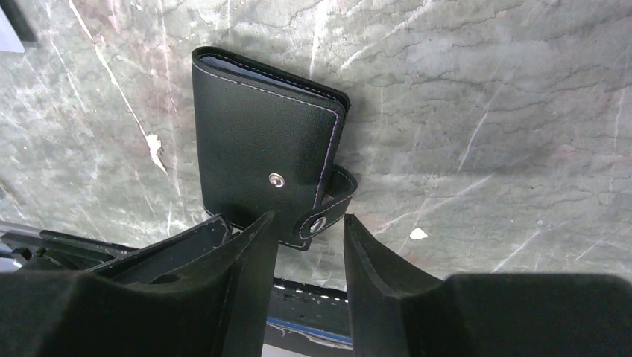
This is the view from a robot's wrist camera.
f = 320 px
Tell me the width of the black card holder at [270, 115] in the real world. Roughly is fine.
9 centimetres
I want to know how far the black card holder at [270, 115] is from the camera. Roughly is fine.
14 centimetres
